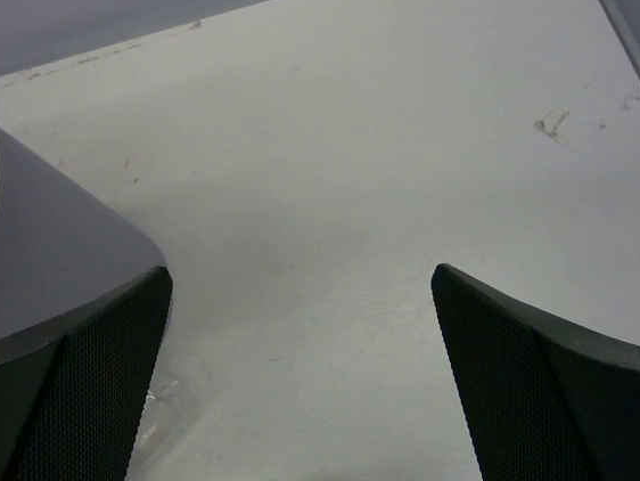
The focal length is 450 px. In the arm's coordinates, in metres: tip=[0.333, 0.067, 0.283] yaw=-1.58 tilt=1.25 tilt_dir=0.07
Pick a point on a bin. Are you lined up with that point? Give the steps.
Bin: at (34, 242)
Where the gripper would land, going straight down: (368, 343)
Gap right in the image ≈ -0.172 m
Gap up in the image ≈ 0.039 m
Image right, in the arm's axes = (cos(yaw), sin(yaw)) = (cos(-1.58), sin(-1.58)) = (-0.009, -1.000)
Image up, in the arm's axes = (-sin(yaw), cos(yaw)) = (1.000, -0.009)
Move = gap right · image right + gap up · image up = -0.172 · (-0.009, -1.000) + 0.039 · (1.000, -0.009) = (0.041, 0.172) m
Goal = tip + move = (0.333, 0.067) + (0.041, 0.172) = (0.374, 0.239) m
Distance to move = √(0.041² + 0.172²) = 0.177 m
Lined up (within 0.02 m)? 0.177 ≥ 0.02, so no
